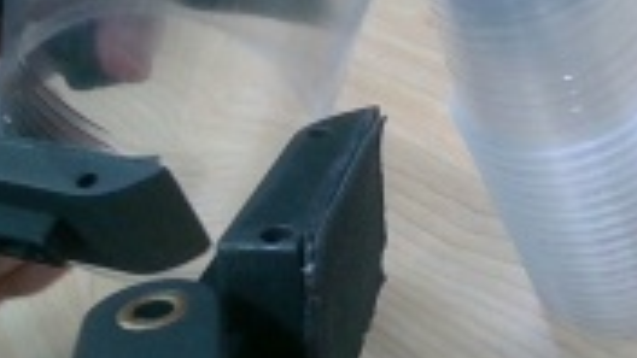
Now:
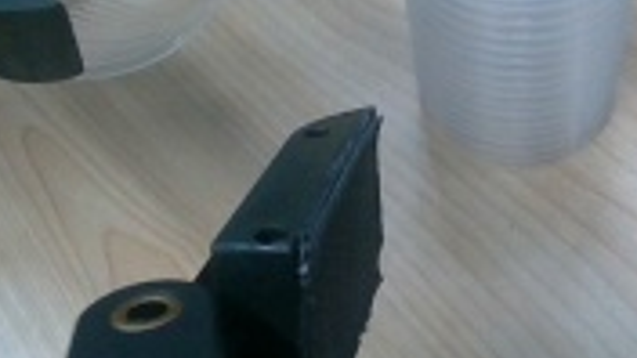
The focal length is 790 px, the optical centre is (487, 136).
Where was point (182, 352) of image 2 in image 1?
on the gripper
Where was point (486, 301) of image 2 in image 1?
out of view
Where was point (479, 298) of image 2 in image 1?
out of view
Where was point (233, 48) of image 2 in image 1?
hidden
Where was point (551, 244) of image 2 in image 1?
out of view
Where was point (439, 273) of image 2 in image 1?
out of view
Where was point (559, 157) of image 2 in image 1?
out of view
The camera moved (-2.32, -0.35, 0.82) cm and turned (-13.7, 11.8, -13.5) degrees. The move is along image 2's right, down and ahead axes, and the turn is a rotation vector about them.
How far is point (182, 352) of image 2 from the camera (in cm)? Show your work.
Same point in image 1: it moves with the camera, so can't triangulate
Depth by eye ≈ 6.2 cm
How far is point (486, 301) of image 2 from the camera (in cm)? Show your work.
Same point in image 1: out of view, so can't triangulate
Depth by eye ≈ 24.1 cm
